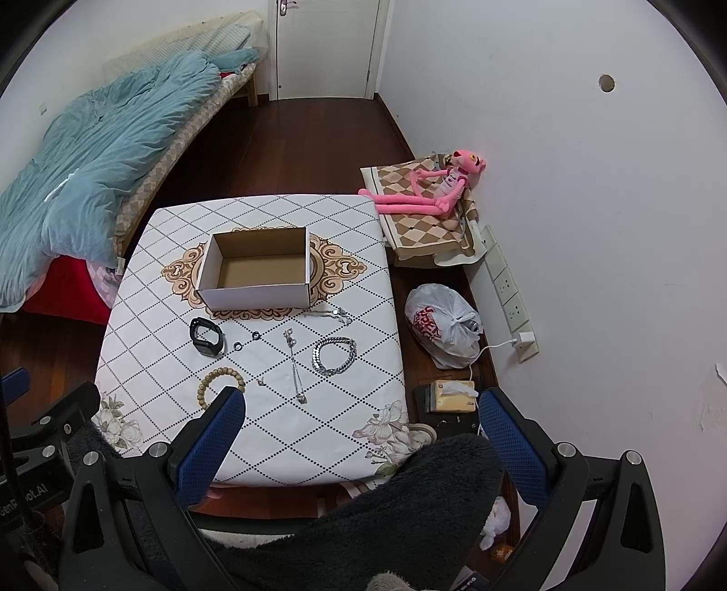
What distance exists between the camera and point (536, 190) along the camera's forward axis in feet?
1.884

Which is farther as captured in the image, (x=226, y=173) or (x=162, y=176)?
(x=226, y=173)

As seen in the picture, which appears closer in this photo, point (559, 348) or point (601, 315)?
point (601, 315)

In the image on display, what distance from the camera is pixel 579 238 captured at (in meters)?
0.465

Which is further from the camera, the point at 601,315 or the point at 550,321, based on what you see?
the point at 550,321

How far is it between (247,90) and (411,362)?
241.0 centimetres

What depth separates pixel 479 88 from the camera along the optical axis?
0.682m

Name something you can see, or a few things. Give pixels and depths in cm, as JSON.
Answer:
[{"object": "white bag", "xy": [443, 325], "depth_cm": 77.4}, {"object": "pink toy", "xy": [452, 198], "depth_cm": 81.3}, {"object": "checkered cloth", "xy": [422, 227], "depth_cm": 90.1}]

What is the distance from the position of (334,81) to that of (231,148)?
1.190 metres

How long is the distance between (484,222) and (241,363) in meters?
0.827

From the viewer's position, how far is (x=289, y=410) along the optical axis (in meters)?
0.379

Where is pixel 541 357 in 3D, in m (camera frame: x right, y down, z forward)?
(0.467, 0.125, 0.612)

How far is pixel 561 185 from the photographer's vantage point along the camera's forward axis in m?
0.485

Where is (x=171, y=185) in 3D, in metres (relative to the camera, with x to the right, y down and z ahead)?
(-1.095, -0.714, 1.226)

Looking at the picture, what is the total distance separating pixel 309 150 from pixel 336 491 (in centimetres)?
168.1

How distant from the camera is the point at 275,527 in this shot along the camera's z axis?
1.040ft

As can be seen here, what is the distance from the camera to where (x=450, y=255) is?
88.0 cm

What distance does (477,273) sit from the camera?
0.914m
